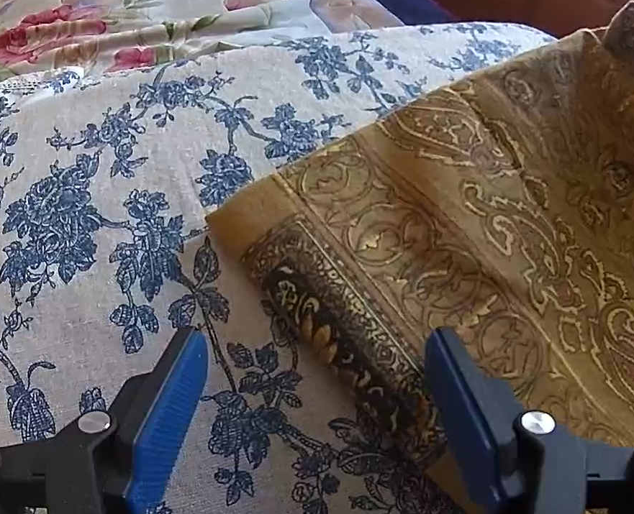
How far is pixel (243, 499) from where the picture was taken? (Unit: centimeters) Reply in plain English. The depth at pixel (243, 499) is 11.8 centimeters.
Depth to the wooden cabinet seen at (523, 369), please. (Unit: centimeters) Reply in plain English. I can't find the wooden cabinet in this picture.
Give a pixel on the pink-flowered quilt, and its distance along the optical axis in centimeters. (126, 11), 75.4 centimeters
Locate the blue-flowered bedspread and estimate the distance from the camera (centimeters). (54, 234), 16.1 centimeters
